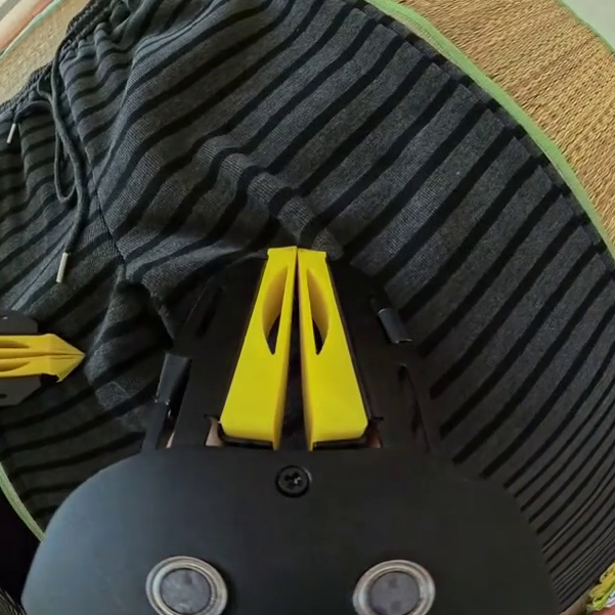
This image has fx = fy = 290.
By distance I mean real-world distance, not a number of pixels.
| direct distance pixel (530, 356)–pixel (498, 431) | 47 mm |
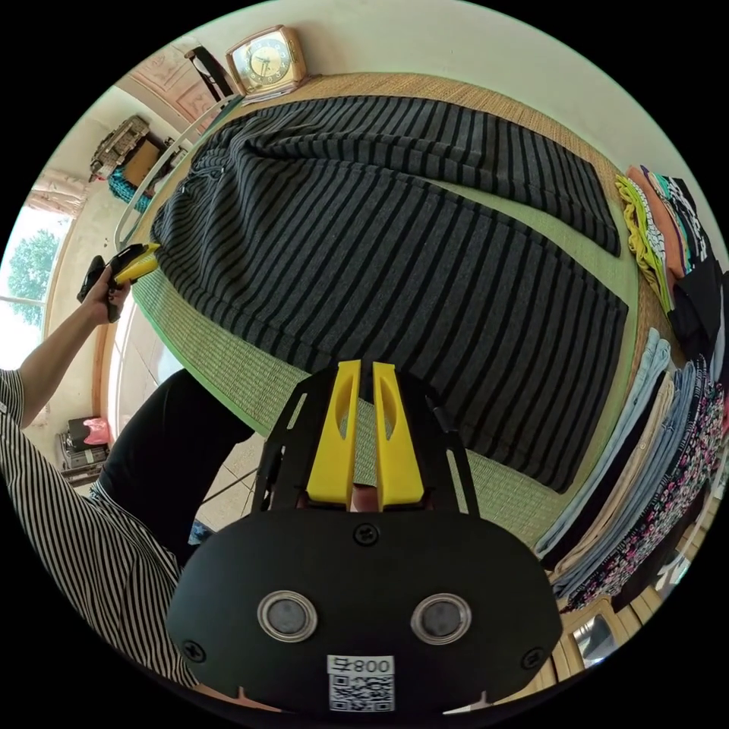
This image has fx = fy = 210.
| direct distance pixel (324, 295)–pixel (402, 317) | 84 mm |
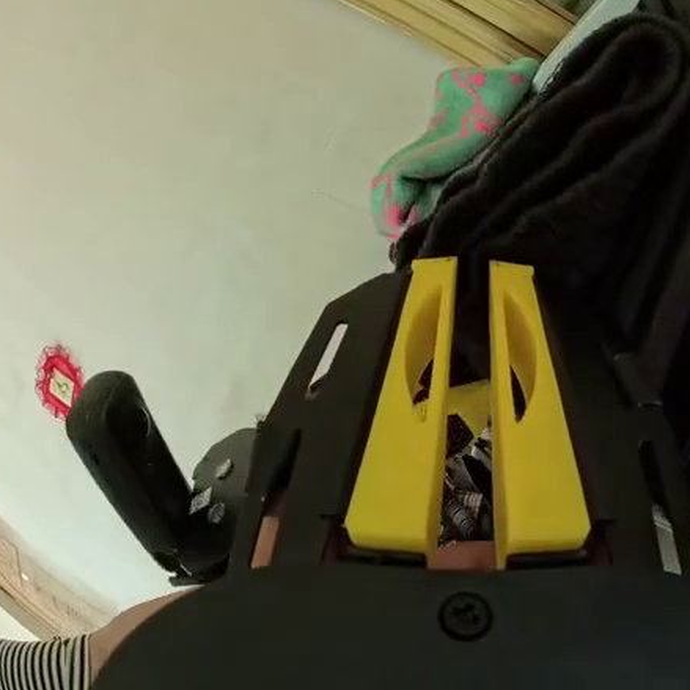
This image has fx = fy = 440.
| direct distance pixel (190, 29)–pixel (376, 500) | 1231 mm |
